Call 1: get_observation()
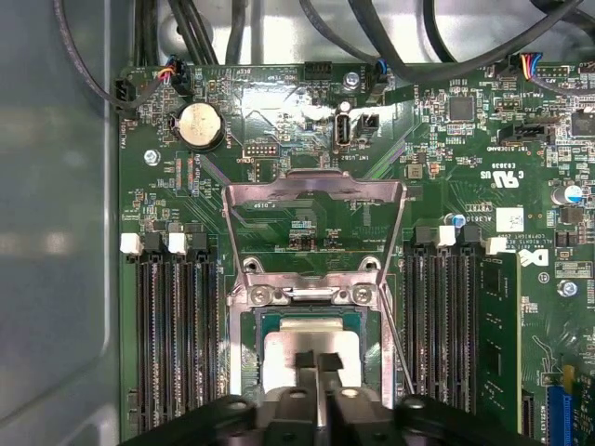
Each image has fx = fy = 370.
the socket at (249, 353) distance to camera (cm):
17.2
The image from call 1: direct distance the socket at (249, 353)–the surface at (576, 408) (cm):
14.6
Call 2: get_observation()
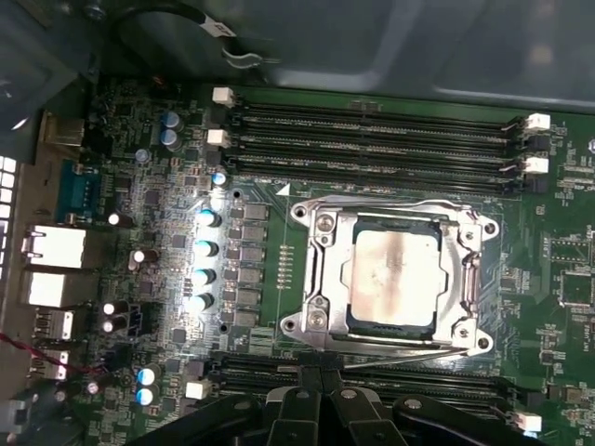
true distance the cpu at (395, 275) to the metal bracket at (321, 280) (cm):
3.5
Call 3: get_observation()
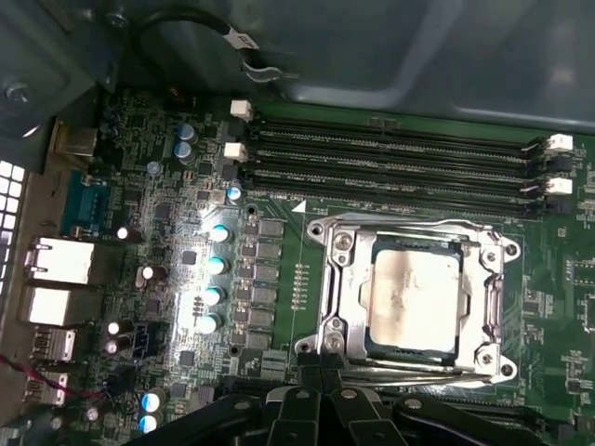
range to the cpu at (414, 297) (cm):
16.8
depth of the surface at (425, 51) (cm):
14.1
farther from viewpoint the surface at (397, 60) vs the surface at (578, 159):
surface at (578, 159)
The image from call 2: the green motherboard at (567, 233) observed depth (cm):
18.3
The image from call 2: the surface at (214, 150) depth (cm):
18.0
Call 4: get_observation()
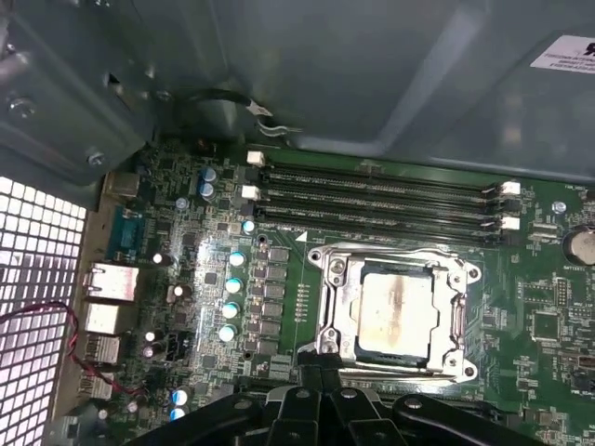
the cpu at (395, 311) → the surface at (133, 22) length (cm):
18.3
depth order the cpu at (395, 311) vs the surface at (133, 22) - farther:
cpu at (395, 311)
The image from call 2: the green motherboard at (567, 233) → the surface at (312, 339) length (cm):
13.9
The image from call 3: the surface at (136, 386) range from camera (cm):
17.0
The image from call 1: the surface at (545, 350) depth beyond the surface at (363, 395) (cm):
5.9
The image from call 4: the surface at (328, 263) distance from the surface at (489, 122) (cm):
11.0
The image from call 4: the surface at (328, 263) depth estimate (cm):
21.5
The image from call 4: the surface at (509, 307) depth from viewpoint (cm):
21.8
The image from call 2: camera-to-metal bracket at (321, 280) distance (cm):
17.8
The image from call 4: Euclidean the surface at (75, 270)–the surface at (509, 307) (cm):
23.9
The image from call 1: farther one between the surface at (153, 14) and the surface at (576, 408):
surface at (153, 14)
